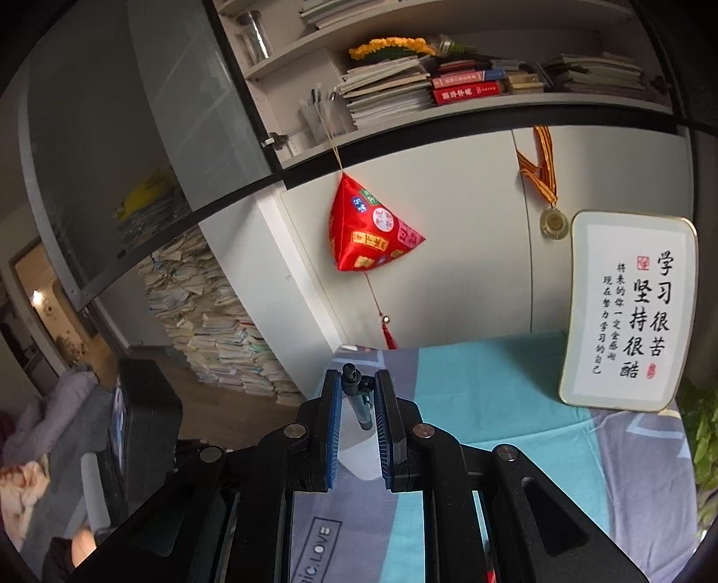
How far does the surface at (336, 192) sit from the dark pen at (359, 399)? I get 20 in.
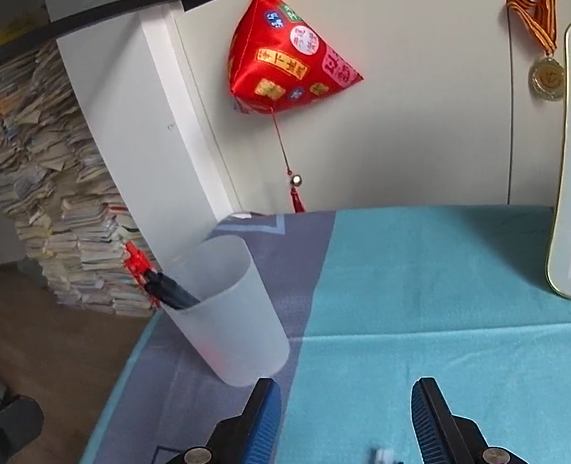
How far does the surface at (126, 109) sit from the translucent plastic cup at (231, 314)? I get 22 in.
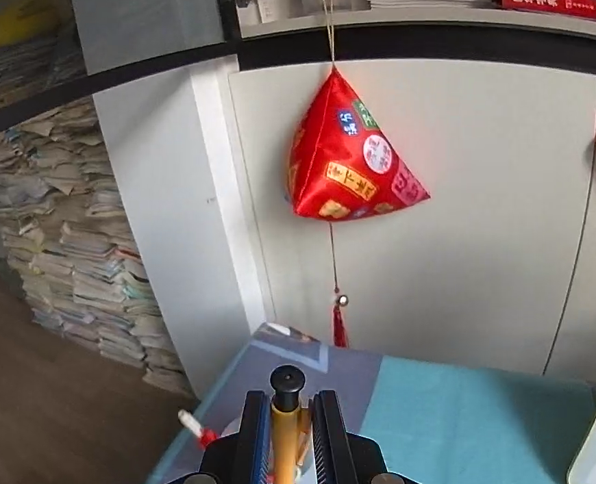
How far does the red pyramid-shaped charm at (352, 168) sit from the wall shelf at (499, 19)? I get 11 in.
